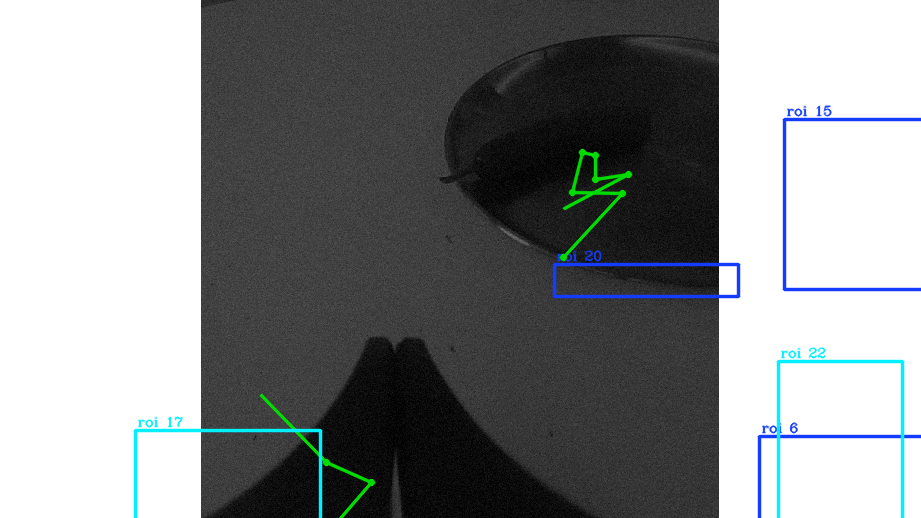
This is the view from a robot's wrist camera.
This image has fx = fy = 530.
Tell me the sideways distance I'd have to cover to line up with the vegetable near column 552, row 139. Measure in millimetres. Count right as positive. 103
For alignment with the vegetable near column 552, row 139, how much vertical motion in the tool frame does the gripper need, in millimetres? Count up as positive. 10
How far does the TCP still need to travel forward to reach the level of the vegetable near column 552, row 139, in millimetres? 238
